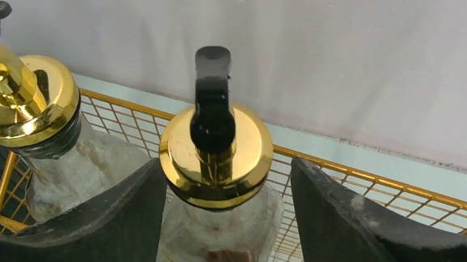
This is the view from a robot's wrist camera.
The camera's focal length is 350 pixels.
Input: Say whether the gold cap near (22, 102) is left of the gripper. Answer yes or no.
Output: Yes.
